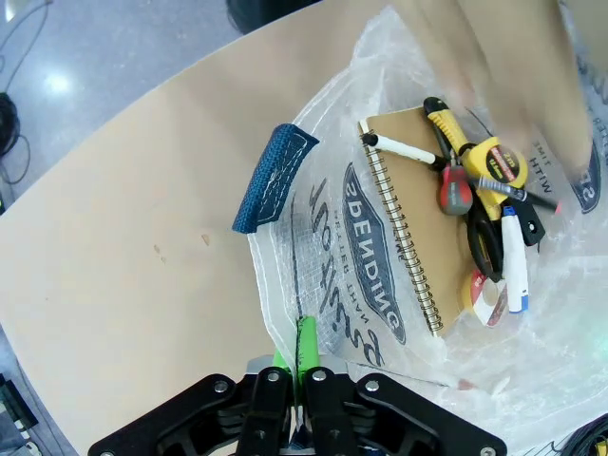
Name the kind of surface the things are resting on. They are on a light tan tabletop with a curved edge.
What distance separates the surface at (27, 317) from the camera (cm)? 35.9 centimetres.
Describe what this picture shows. A black gripper with green fingertips is at the edge of a translucent printed plastic bag on which a spiral notebook, markers, tape and hand tools are lying, with a blurry shape at the upper right.
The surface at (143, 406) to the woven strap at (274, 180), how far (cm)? 36.8 centimetres.
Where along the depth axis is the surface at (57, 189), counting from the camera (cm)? 36.7 centimetres.
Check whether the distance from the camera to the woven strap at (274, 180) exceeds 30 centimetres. No.
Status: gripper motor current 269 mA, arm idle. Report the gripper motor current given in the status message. 269 mA
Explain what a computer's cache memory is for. It keeps frequently used data close to the processor so it can be reached faster.
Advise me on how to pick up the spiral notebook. Clear the items off it, then grip its edge.
